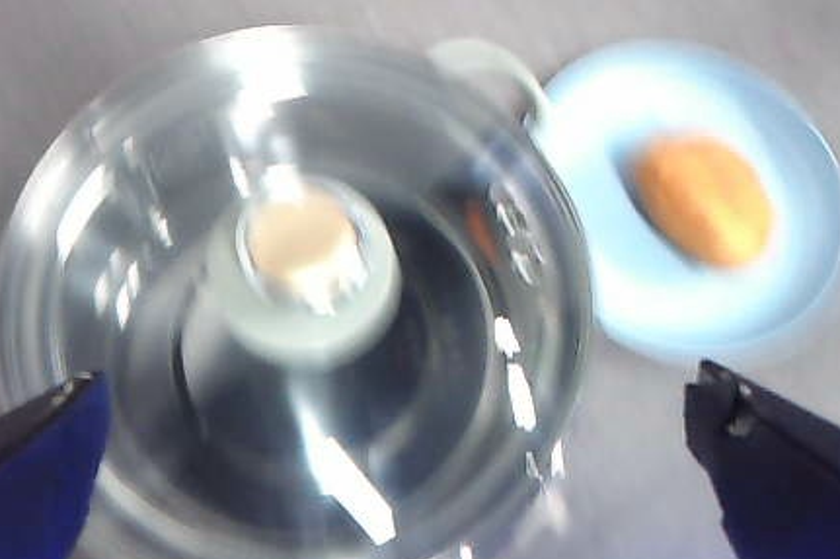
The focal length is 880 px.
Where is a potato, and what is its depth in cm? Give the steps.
Pixel: (700, 195)
Opposite edges: (649, 142), (764, 256)
Apparent size = √((764 − 649)² + (256 − 142)²) = 162 px
Physical size ≈ 9.1 cm
Distance from the camera = focal length × physical size / apparent size = 880 × 9.1 / 162 = 49.4 cm
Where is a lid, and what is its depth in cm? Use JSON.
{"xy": [287, 314], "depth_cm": 31.7}
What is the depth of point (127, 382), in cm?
39.1
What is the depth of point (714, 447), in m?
0.108
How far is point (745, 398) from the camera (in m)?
0.099
